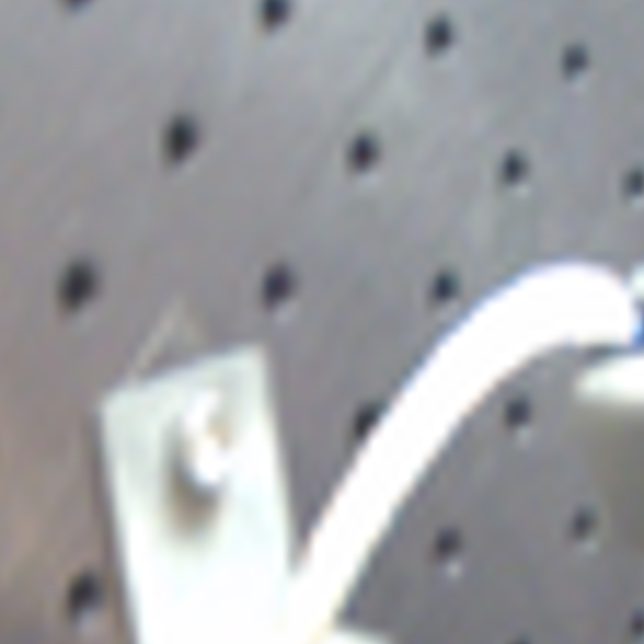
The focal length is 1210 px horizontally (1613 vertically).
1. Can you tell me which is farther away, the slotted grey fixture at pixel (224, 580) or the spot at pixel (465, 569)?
The spot at pixel (465, 569) sits farther back.
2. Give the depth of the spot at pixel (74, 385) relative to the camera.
Roughly 17.7 cm.
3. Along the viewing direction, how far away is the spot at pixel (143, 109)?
The depth is 18.4 cm.
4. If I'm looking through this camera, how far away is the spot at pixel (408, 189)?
About 21.2 cm.
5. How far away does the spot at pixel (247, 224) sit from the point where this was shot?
About 19.4 cm.
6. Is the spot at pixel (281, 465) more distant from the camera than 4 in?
yes
